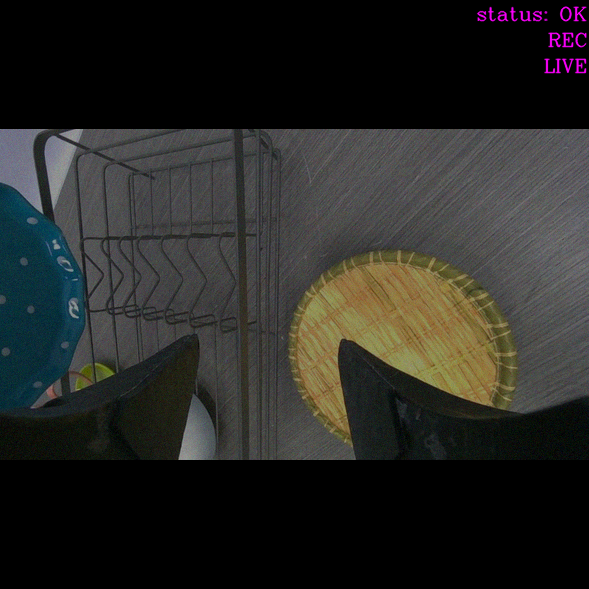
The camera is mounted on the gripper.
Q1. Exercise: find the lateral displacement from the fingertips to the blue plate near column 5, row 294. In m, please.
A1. 0.234 to the left

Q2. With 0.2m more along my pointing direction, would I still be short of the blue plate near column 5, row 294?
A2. no

